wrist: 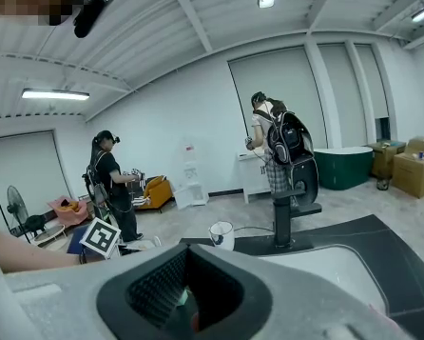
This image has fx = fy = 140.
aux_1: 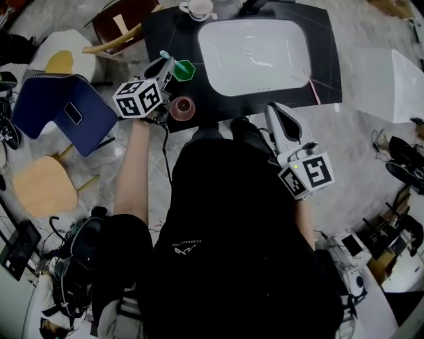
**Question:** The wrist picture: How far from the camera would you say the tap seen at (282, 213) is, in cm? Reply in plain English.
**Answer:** About 41 centimetres.

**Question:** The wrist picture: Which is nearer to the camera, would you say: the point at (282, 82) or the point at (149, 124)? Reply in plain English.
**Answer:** That would be the point at (282, 82).

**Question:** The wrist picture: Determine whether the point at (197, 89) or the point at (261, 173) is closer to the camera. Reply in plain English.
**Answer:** Looks like the point at (261, 173).

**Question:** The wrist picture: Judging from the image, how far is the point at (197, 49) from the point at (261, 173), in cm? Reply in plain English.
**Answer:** roughly 240 centimetres

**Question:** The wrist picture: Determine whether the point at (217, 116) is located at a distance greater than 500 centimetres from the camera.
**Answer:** No.

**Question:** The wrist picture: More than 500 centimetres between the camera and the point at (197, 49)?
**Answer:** No.

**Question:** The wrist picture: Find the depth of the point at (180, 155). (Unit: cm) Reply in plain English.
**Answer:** 287 centimetres from the camera.

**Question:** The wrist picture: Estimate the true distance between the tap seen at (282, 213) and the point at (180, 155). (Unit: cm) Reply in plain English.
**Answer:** It's about 263 centimetres.

